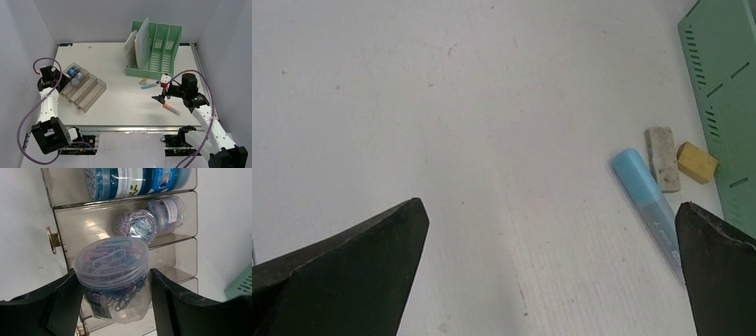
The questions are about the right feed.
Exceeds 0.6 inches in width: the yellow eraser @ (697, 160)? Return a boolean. True
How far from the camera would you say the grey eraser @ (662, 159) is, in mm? Somewhere near 360 millimeters.
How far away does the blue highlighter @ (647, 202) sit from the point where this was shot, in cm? Roughly 34.0 centimeters from the viewpoint.
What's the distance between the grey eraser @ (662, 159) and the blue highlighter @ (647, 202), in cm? They're about 4.2 centimeters apart.
